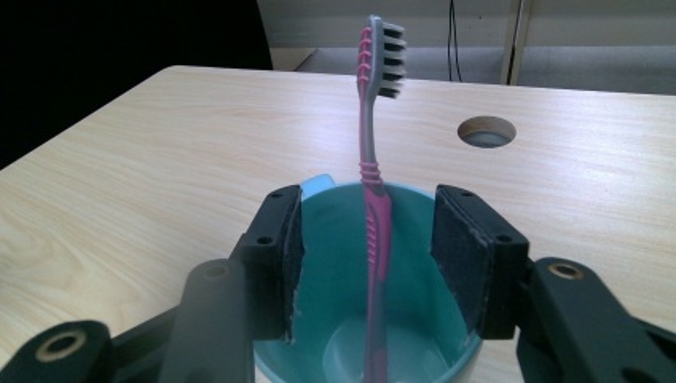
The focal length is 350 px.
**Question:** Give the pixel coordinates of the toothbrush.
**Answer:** (375,192)

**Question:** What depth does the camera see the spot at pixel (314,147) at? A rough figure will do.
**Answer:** roughly 0.35m

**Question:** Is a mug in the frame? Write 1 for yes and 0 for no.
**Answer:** 1

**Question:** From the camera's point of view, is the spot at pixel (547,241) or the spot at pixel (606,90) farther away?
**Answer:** the spot at pixel (606,90)

